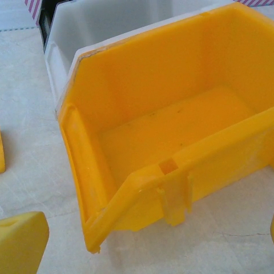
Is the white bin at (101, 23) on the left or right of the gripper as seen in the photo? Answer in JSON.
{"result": "left"}
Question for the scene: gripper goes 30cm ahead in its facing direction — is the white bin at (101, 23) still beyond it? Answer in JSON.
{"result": false}
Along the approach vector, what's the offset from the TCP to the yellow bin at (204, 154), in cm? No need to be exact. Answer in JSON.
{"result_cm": 2}
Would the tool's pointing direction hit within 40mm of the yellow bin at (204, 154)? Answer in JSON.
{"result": true}
